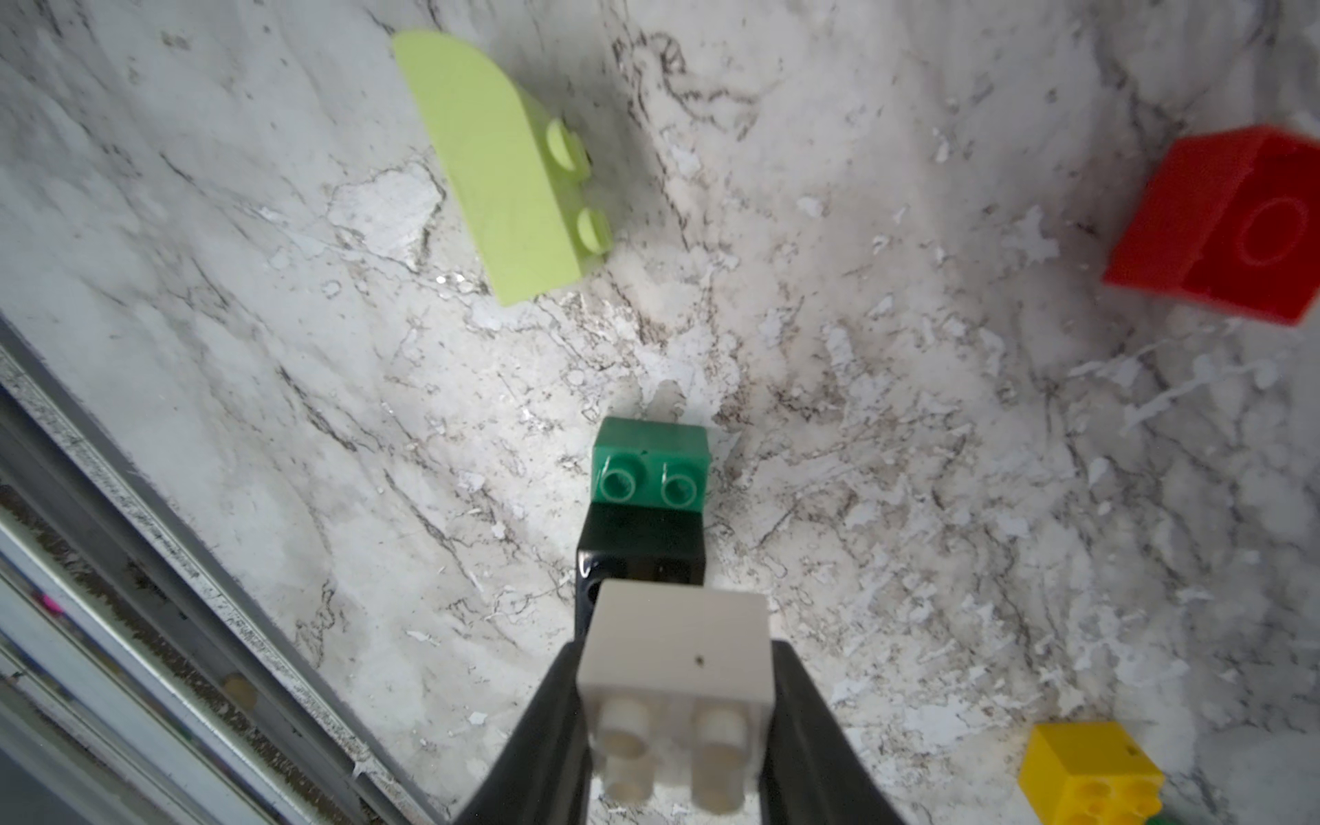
**Question:** Find the true width of the green brick @ (650, 463). Answer in centimetres. Format: JSON
**Answer:** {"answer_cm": 3.1}

**Question:** Give me the depth of the black brick @ (643, 562). Answer in centimetres. Format: JSON
**Answer:** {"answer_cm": 11.3}

**Question:** What's the spatial distance between the black brick @ (643, 562) and the yellow brick @ (1085, 779)? Answer in centimetres. Format: JSON
**Answer:** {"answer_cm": 18.1}

